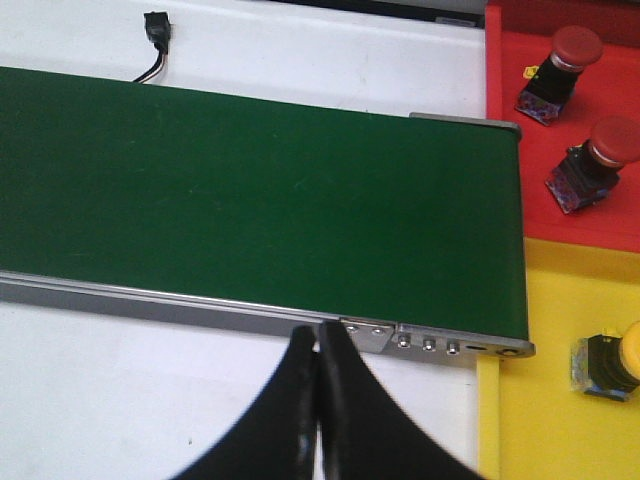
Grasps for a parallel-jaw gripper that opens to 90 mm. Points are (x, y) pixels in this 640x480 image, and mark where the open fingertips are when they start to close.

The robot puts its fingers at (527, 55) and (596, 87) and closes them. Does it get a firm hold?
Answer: Yes

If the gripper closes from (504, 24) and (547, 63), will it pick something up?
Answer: No

